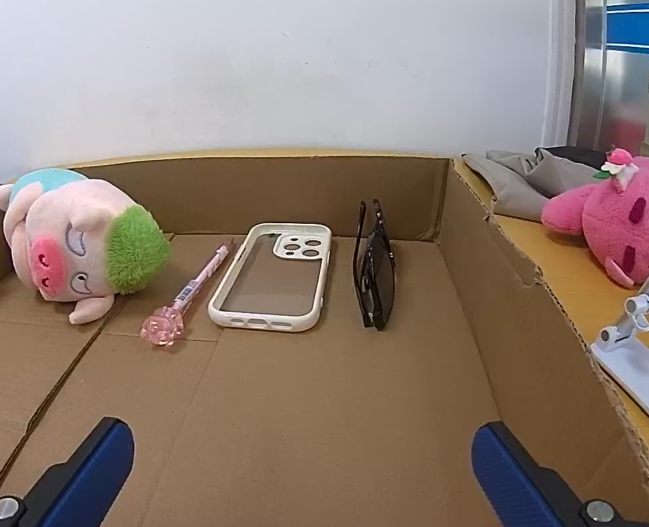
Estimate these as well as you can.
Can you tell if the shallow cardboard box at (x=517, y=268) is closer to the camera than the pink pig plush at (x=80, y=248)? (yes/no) yes
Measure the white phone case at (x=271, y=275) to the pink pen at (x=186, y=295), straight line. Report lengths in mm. 71 mm
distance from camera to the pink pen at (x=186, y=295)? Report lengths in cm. 28.0 cm
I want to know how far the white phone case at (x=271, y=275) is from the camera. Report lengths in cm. 31.8 cm
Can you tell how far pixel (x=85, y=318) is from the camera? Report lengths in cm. 25.5 cm
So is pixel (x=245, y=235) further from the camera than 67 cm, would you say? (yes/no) no
